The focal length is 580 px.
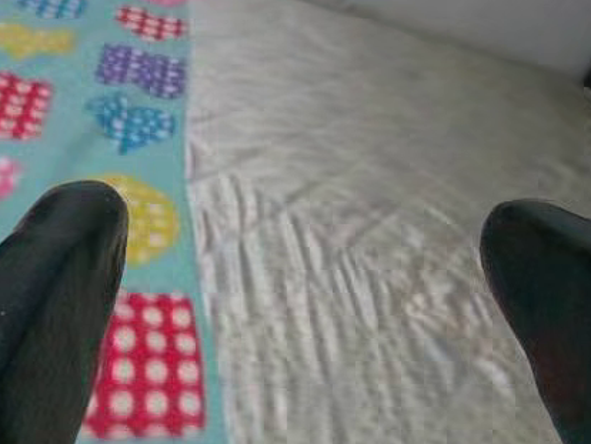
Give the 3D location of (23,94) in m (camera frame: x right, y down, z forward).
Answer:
(-0.340, -0.158, 0.699)

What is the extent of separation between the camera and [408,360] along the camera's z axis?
0.61 metres

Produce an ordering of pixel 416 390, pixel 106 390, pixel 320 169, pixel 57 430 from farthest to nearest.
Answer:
1. pixel 320 169
2. pixel 416 390
3. pixel 106 390
4. pixel 57 430

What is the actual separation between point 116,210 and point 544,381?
0.07 meters

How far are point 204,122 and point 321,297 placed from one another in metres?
0.33

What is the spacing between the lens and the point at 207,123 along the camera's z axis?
817mm

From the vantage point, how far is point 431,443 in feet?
1.80

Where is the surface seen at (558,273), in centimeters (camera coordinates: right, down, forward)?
(3.7, 0.7, 8.5)

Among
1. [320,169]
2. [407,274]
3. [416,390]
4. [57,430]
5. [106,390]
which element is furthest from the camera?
[320,169]

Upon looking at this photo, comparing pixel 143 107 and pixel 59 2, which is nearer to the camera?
pixel 143 107

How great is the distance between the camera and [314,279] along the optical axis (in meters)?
0.66

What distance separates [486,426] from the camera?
58.7 cm

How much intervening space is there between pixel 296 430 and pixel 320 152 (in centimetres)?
46.2

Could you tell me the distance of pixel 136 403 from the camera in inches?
18.31

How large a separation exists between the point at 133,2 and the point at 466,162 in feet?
2.18

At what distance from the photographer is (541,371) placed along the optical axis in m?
0.09

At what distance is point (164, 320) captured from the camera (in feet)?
1.75

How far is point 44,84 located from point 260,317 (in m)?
0.43

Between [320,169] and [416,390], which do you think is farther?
[320,169]

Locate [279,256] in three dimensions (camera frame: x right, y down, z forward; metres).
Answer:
(-0.019, 0.038, 0.661)

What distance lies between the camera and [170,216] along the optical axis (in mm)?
639

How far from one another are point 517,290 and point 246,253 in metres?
0.56

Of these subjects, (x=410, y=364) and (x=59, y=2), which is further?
(x=59, y=2)
